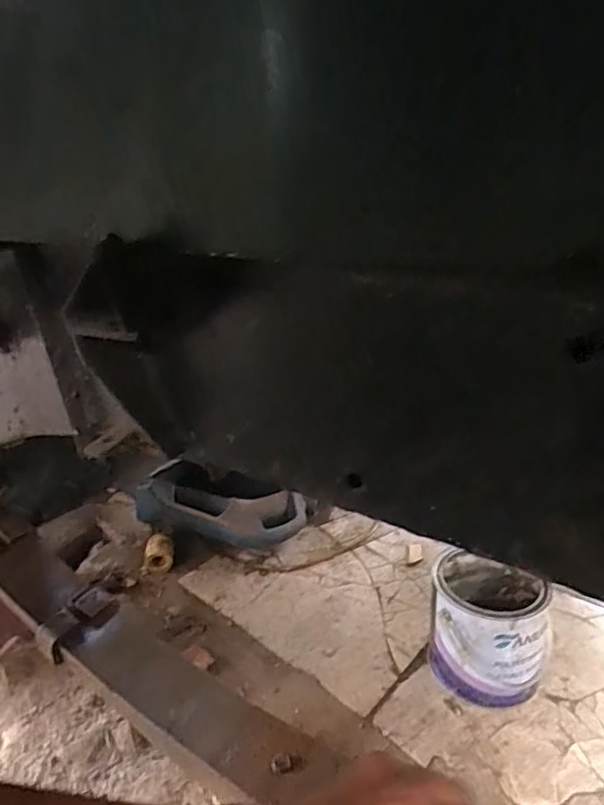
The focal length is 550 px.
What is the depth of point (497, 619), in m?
0.689
